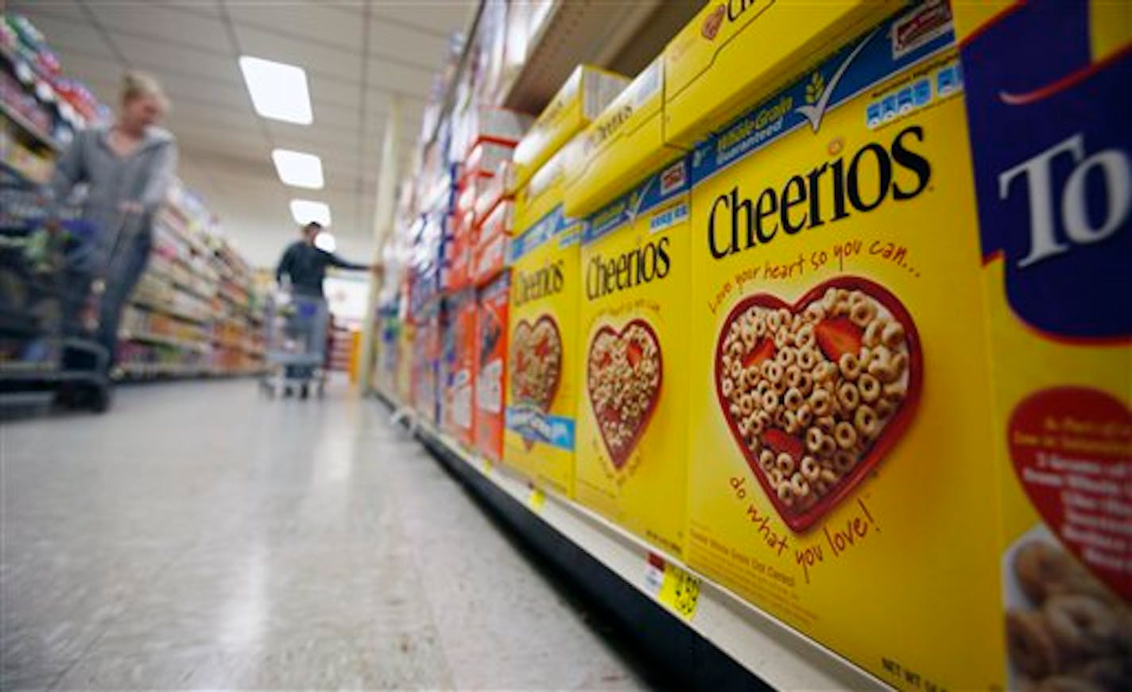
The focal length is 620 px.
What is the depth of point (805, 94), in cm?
39.9
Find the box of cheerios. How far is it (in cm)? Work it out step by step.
Location: (635, 361)
Opposite edges: (632, 531), (645, 178)
Size in pixels = sqrt((645 - 632)^2 + (531 - 178)^2) = 353 px
Real size ≈ 30.6 cm
Distance from the camera = focal length * real size / size in pixels = 620 * 30.6 / 353 = 53.7 cm
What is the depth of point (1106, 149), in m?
0.260
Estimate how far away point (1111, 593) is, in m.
0.253
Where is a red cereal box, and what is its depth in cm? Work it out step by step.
Location: (491, 364)
Opposite edges: (487, 457), (498, 276)
Size in pixels = sqrt((498 - 487)^2 + (457 - 276)^2) = 181 px
Real size ≈ 26.5 cm
Distance from the camera = focal length * real size / size in pixels = 620 * 26.5 / 181 = 90.8 cm
